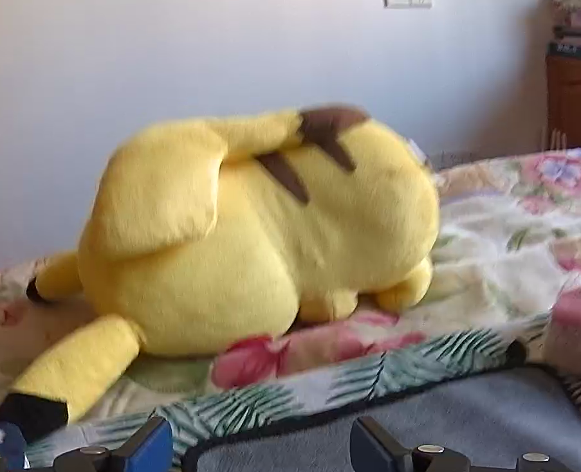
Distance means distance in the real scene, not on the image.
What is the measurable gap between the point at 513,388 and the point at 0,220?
150.8cm

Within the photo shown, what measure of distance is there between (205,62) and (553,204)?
1.029m

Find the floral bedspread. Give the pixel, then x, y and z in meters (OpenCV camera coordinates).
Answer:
[550,218], at (0.409, -0.041, 0.679)

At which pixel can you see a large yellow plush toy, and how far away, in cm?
(260,231), 45.2 cm

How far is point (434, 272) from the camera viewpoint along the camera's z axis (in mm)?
557

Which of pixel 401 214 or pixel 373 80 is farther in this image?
pixel 373 80

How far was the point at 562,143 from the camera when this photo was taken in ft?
5.126

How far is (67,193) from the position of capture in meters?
1.375

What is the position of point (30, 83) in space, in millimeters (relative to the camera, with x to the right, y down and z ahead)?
(-751, -485, 1225)

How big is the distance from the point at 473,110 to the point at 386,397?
1476 millimetres

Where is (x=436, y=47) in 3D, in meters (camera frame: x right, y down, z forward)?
(0.486, -0.644, 1.473)

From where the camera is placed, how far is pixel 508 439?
27.6 cm

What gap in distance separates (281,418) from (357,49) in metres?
1.327

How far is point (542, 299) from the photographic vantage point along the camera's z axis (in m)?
0.488

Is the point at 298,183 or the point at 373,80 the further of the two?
the point at 373,80

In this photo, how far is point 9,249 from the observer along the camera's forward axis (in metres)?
1.384

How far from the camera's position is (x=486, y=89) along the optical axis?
155.6 centimetres

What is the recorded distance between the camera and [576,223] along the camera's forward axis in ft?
2.159

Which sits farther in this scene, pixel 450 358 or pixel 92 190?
pixel 92 190
